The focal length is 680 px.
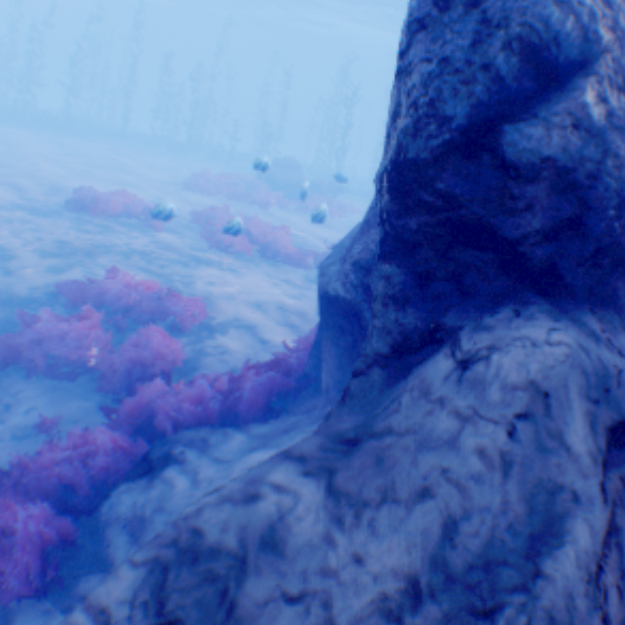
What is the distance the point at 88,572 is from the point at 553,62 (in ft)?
19.7

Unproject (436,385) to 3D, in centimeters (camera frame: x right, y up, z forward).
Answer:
(81, -45, 432)

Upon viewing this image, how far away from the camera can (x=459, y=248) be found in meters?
4.73

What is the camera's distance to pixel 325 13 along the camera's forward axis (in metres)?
56.5

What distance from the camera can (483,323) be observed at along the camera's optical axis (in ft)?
14.7

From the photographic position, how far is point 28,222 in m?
16.5

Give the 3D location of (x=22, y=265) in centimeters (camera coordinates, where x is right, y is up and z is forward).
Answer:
(-542, 97, 1379)

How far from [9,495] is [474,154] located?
19.6ft

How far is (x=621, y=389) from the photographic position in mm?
4130

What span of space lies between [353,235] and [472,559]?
18.1 feet

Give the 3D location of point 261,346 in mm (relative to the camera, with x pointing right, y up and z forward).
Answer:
(-753, -506, 11252)

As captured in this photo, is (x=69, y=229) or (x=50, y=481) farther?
(x=69, y=229)

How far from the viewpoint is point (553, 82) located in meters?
4.32

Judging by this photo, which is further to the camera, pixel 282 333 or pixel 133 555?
pixel 282 333

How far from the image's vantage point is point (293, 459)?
4.59 m

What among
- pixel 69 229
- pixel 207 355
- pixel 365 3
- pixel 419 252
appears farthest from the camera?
pixel 365 3

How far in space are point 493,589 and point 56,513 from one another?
5.06 m

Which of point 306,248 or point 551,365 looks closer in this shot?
point 551,365

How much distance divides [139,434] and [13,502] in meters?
1.51

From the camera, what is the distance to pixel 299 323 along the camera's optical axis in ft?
41.9

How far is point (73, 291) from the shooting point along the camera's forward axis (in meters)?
12.5

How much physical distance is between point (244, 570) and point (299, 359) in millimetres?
5039

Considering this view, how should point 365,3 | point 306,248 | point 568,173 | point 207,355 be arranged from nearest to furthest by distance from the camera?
point 568,173, point 207,355, point 306,248, point 365,3
